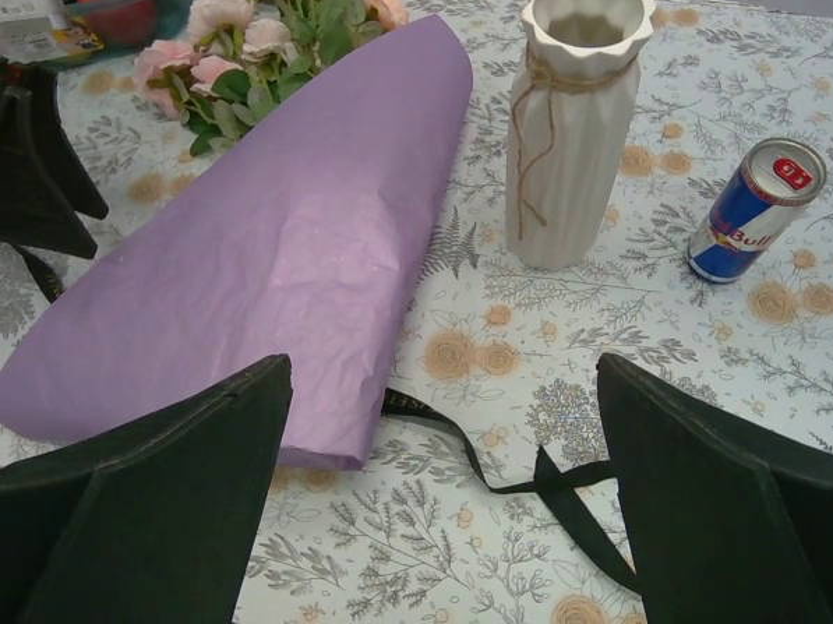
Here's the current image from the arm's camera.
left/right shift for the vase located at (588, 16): right: 83 millimetres
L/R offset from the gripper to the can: right: 222 millimetres
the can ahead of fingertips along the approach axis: 212 millimetres
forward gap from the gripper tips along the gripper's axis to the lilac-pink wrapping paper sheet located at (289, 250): 212 millimetres
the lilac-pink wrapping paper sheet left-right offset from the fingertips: left: 119 millimetres
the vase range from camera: 319 millimetres
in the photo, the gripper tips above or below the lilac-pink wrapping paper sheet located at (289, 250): below
